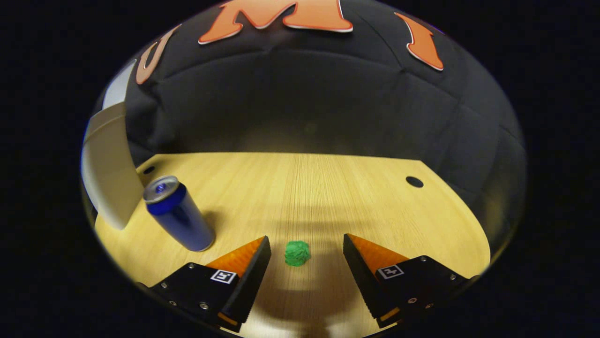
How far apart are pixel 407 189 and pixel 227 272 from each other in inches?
15.68

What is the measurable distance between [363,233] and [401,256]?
0.134 metres

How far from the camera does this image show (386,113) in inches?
14.43

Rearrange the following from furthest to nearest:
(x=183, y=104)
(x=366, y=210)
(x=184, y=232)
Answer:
(x=183, y=104), (x=366, y=210), (x=184, y=232)

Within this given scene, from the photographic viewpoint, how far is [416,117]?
14.13 inches

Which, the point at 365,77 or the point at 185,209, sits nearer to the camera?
the point at 185,209

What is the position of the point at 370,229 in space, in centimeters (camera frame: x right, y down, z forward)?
(11.8, 10.5, 21.4)

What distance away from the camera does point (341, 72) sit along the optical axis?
0.292 m

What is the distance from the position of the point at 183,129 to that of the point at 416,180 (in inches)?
31.17

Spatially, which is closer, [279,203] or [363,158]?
[279,203]

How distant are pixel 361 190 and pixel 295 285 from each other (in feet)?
0.807

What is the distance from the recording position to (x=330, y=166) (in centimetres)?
39.7

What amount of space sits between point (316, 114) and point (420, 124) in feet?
1.232

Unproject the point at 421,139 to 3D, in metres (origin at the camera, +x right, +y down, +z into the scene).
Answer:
(0.459, -0.144, 0.414)

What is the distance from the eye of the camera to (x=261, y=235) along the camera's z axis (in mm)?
205

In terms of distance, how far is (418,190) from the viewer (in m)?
0.303

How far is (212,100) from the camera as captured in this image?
347 mm

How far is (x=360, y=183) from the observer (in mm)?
327

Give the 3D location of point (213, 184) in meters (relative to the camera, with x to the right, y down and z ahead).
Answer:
(-0.199, 0.029, 0.308)

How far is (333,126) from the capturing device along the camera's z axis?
41.2 cm

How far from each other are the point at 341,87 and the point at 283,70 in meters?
0.159

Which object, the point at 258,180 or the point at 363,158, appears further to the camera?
the point at 363,158

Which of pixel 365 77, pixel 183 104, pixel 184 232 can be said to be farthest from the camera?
pixel 183 104
